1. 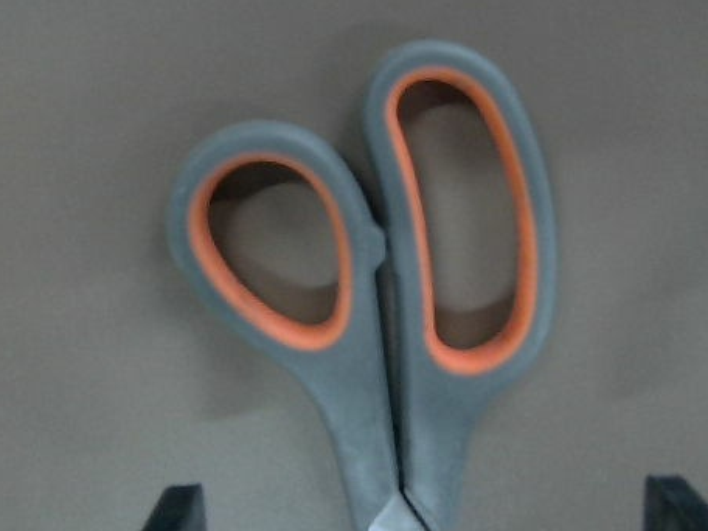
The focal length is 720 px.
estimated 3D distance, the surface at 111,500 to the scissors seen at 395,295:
0.08 m
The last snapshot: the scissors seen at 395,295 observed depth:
0.16 m
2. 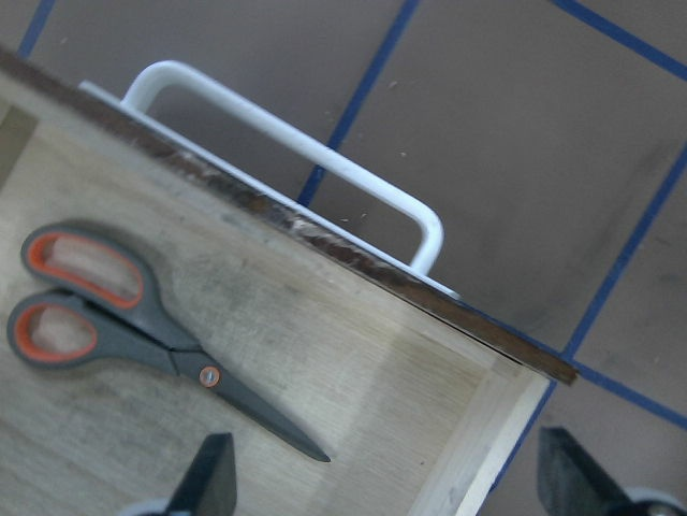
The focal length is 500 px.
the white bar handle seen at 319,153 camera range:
0.24 m
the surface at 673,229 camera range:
0.39 m
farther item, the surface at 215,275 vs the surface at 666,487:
The surface at 666,487
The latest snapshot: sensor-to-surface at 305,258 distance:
0.26 m
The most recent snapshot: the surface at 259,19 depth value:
0.37 m
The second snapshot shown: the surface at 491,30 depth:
0.37 m
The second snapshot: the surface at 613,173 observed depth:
0.38 m
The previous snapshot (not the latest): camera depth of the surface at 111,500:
0.17 m
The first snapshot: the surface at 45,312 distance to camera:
0.16 m
